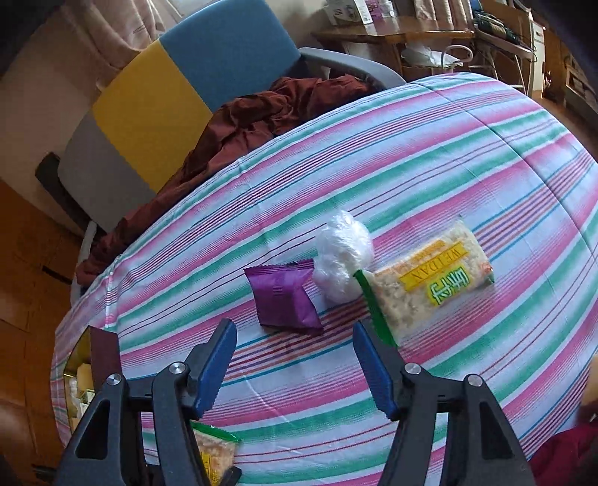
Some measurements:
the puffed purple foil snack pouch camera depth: 157 mm
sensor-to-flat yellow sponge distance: flat yellow sponge not visible
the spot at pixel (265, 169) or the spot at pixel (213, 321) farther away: the spot at pixel (265, 169)
